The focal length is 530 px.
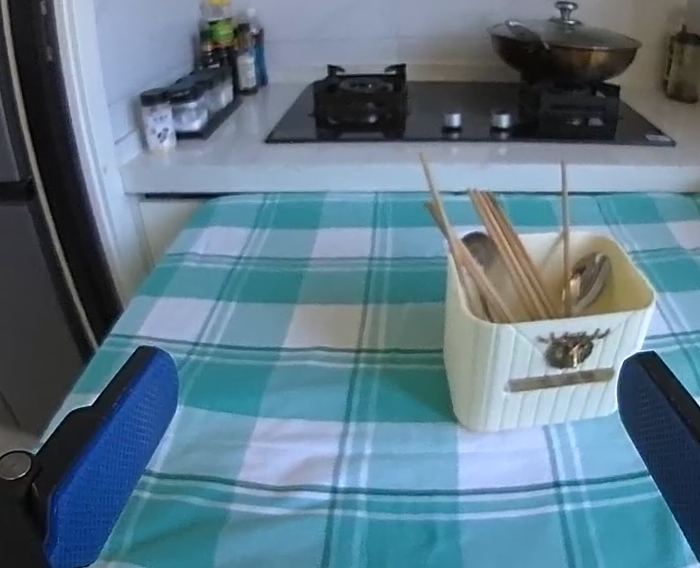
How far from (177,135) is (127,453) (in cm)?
92.9

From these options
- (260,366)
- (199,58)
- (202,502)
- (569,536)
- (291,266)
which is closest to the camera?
(569,536)

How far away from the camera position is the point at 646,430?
0.094 m

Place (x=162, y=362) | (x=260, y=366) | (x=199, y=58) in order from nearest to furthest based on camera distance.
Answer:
(x=162, y=362) → (x=260, y=366) → (x=199, y=58)

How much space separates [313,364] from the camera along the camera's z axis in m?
0.518

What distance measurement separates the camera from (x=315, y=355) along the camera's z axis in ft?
1.743

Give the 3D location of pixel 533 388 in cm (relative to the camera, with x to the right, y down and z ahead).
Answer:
(14.4, 8.7, 40.0)

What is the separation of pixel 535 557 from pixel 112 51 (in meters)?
0.907

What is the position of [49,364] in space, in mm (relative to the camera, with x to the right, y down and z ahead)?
(-692, 209, 1071)

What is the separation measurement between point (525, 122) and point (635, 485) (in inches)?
28.66

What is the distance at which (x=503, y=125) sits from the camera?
2.835ft

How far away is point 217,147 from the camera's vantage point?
2.921ft

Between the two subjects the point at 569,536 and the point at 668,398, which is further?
the point at 569,536

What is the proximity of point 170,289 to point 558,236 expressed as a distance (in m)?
0.455

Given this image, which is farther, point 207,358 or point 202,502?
point 207,358

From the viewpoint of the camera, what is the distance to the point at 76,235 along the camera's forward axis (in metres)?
0.847

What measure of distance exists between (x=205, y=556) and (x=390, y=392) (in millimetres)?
225

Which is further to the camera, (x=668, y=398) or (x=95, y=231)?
(x=95, y=231)

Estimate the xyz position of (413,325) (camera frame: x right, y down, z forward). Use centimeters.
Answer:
(6.6, 4.5, 55.9)

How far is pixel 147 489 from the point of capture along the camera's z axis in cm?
39.8

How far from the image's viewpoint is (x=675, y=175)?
73.1 centimetres

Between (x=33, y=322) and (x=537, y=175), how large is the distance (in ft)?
3.421

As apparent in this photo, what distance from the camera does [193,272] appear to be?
665 mm
